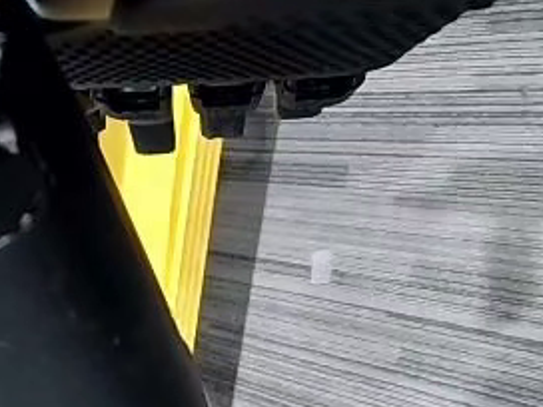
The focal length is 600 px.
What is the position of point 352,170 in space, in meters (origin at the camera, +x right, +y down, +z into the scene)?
(0.089, -0.036, 0.737)

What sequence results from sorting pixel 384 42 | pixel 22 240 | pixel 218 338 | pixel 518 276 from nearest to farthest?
pixel 22 240 < pixel 384 42 < pixel 518 276 < pixel 218 338

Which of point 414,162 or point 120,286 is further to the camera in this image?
point 414,162

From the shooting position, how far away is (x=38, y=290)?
0.060m

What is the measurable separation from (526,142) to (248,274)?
340mm

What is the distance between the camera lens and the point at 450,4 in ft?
0.226

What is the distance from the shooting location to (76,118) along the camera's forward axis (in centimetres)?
6.3

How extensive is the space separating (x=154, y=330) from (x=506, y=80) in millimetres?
648

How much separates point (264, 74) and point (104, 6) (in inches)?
1.14

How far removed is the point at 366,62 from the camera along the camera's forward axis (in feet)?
0.279

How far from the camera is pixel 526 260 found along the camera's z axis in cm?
64.2

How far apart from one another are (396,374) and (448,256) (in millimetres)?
142

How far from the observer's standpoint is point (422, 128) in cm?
70.2

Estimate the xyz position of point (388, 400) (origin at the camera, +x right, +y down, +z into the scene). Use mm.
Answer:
(132, 225, 694)

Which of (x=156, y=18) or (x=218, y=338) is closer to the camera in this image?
(x=156, y=18)

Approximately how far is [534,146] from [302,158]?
0.244 metres

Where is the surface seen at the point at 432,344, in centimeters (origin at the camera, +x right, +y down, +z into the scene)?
(17.2, 15.4, 67.8)

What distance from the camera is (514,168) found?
25.81 inches

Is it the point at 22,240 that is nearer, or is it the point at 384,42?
the point at 22,240

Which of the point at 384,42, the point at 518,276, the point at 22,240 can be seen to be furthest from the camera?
the point at 518,276

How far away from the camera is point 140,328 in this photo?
0.071 metres

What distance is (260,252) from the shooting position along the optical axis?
788 mm

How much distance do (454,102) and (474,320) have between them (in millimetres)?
226
